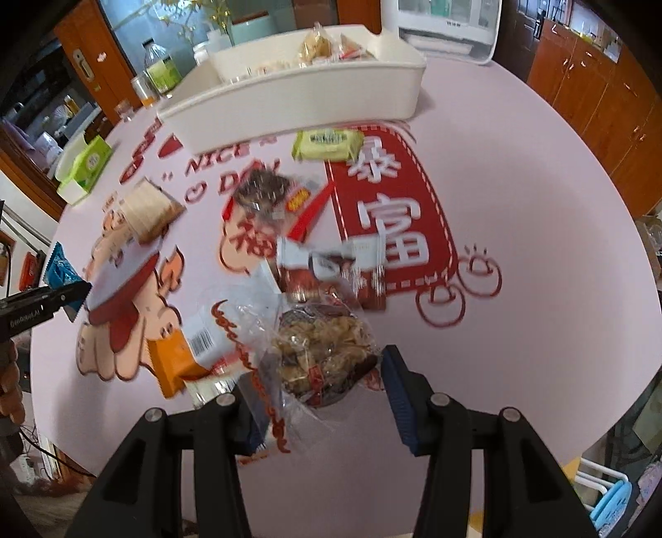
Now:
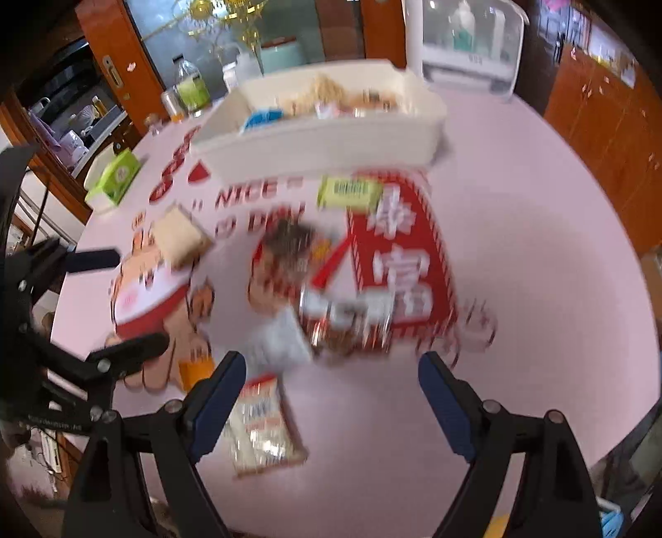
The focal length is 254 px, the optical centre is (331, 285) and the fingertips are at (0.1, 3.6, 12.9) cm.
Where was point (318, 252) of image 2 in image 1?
[295, 201]
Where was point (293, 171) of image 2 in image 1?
[266, 132]
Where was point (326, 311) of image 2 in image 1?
[308, 262]
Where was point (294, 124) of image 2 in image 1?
[266, 75]
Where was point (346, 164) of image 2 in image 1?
[323, 121]
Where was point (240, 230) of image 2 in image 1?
[211, 192]
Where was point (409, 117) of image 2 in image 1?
[388, 63]
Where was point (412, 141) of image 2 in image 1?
[392, 90]
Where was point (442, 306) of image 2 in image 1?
[439, 253]
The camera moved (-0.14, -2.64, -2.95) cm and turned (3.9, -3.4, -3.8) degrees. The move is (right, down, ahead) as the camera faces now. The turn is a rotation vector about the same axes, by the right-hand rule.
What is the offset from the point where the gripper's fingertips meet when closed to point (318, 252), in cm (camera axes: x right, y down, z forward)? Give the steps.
Same point in image 1: (295, 201)
Lens distortion: too large to triangulate
Estimated depth ≈ 24.1 cm
Right of the camera = (x − centre x) × depth ÷ focal length = (318 − 331) × 24.1 ÷ 254 = -1.2 cm
Down from the camera = (y − centre y) × depth ÷ focal length = (252 − 285) × 24.1 ÷ 254 = -3.1 cm
From the fingertips = (right, down, depth) − fingertips = (-1.2, -3.1, 24.1) − (0.1, 3.6, 12.9) = (-1.3, -6.7, 11.2) cm
Between the fingers? no
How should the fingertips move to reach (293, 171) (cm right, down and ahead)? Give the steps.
Same point in image 1: (266, 132)
Lens distortion: too large to triangulate
Estimated depth ≈ 29.6 cm
Right of the camera ≈ -4.9 cm
Down from the camera ≈ -14.5 cm
From the fingertips = (right, down, depth) − fingertips = (-4.9, -14.5, 29.6) − (0.1, 3.6, 12.9) = (-5.0, -18.1, 16.7) cm
Between the fingers? no
